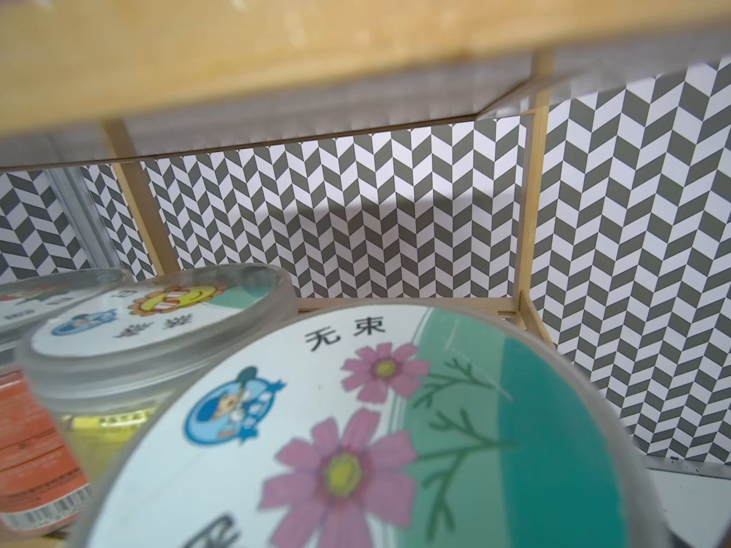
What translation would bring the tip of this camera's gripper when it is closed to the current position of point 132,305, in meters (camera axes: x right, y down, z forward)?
(-0.093, -0.043, 0.026)

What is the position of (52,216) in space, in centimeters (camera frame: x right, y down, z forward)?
(-51.2, -8.6, 53.0)

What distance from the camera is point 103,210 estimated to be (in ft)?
1.71

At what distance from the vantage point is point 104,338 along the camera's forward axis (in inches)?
3.83

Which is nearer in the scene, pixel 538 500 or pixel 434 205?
pixel 538 500

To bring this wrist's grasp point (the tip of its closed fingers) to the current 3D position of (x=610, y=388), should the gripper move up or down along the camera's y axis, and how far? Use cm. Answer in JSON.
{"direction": "down", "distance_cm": 9.7}

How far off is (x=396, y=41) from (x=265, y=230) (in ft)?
1.51

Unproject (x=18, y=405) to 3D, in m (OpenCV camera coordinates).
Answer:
(-0.132, 0.047, 0.120)

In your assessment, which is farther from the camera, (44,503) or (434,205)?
(434,205)

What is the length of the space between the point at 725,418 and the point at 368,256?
20.73 inches

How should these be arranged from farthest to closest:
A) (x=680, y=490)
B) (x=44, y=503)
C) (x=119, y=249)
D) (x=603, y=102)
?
(x=119, y=249) → (x=680, y=490) → (x=603, y=102) → (x=44, y=503)

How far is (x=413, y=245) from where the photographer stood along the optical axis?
0.42 metres

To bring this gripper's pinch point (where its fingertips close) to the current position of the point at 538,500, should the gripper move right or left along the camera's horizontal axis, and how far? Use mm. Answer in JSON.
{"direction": "right", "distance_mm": 21}

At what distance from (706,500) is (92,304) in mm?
675

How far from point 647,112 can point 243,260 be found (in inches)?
21.17

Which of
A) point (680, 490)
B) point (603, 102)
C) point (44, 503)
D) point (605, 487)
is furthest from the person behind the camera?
point (680, 490)

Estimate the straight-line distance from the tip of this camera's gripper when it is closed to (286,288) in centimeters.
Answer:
7.3

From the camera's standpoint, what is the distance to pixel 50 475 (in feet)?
0.42

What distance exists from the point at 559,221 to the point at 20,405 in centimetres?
45.2

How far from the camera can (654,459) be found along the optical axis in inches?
16.81

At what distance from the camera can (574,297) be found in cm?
38.6

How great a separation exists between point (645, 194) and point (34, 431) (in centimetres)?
50.4

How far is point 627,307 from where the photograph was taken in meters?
0.37

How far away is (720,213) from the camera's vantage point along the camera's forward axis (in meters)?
0.32

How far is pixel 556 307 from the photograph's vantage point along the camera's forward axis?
15.63 inches

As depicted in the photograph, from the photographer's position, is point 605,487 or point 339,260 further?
point 339,260

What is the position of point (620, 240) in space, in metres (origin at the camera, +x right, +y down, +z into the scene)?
(0.301, -0.036, 0.350)
